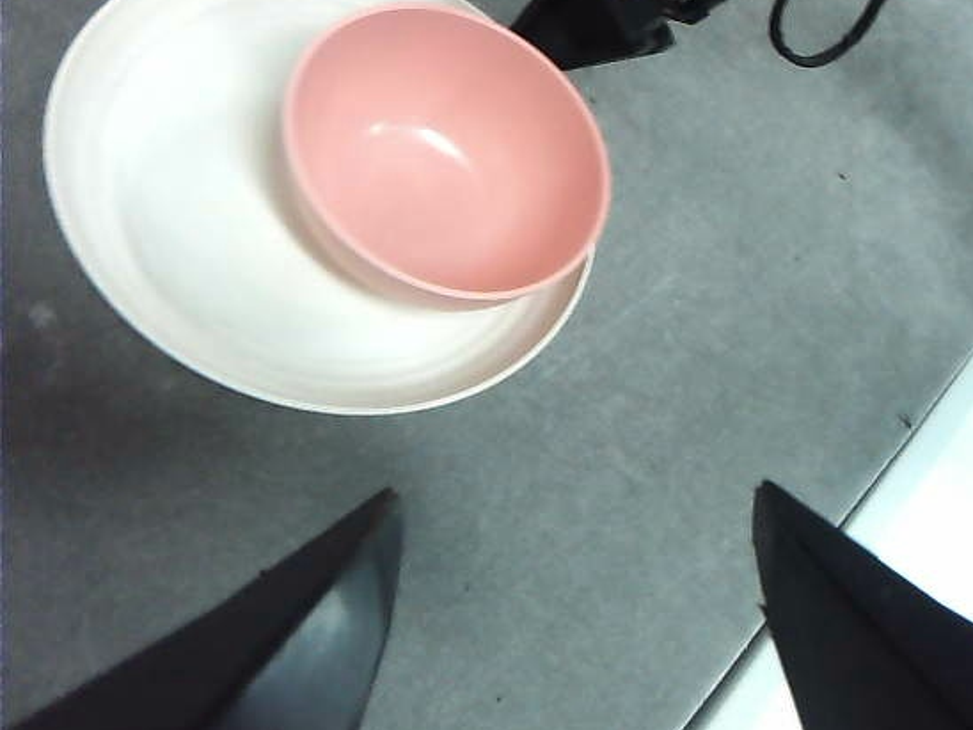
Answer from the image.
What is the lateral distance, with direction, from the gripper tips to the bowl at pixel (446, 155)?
Left 6.1 centimeters

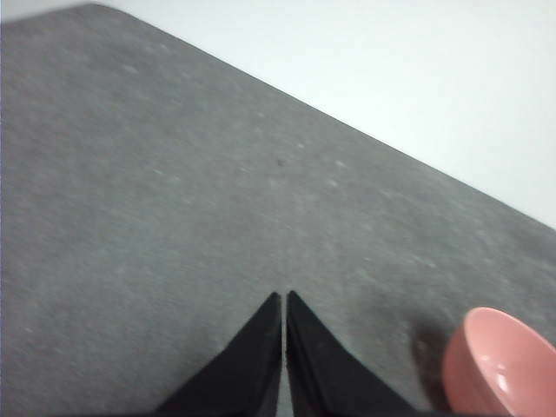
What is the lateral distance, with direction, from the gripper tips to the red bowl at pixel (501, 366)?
Right 17.9 centimeters

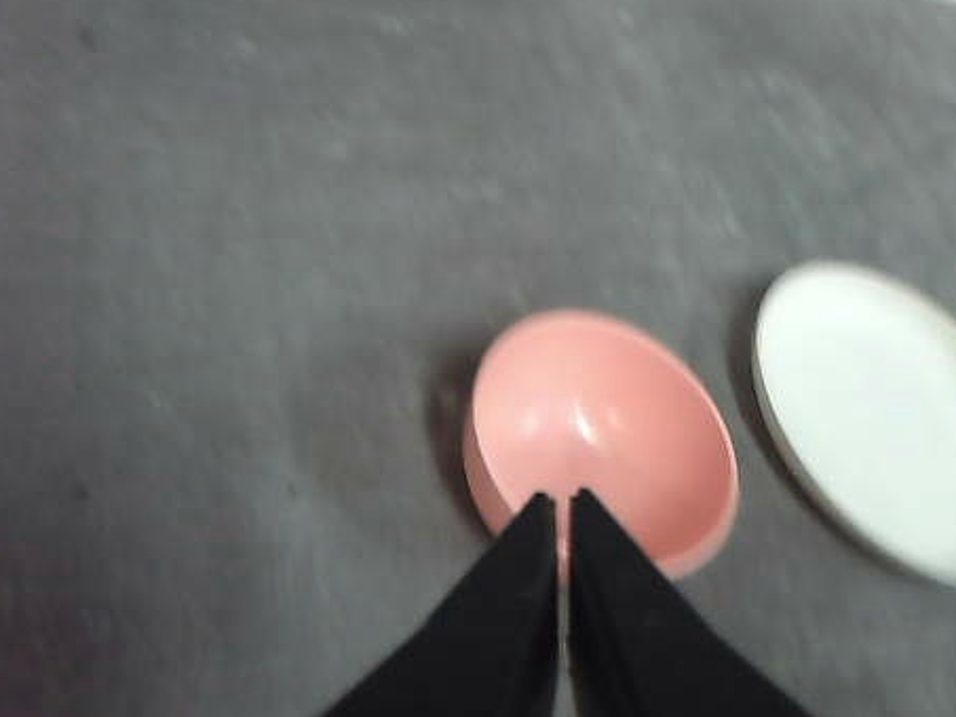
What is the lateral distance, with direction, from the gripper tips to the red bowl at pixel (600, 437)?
Right 1.6 centimeters

